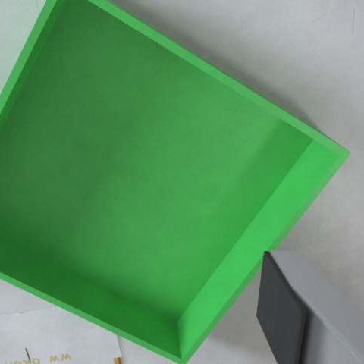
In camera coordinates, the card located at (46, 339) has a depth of 12 in.
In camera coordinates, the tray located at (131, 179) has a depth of 10 in.
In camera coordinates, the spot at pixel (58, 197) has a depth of 10 in.
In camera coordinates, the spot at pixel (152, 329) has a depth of 11 in.
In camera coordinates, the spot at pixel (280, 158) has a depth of 10 in.
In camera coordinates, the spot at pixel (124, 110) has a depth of 10 in.
